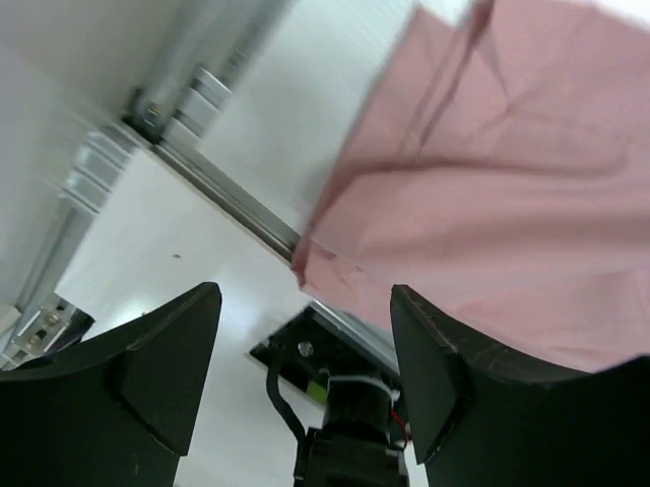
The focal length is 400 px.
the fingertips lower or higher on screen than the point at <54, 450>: higher
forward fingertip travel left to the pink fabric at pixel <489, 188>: 4.8 in
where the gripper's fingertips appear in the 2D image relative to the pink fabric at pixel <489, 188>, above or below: below
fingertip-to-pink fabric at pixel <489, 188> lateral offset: right 4.8 in
